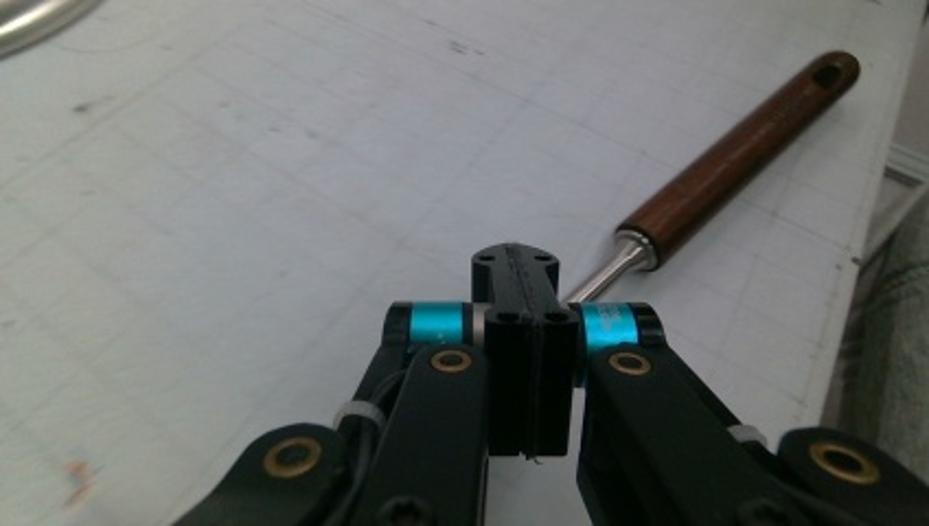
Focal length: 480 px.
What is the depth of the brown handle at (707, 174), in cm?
15.4
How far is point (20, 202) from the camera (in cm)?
15.5
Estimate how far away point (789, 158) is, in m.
0.174
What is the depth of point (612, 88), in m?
0.191
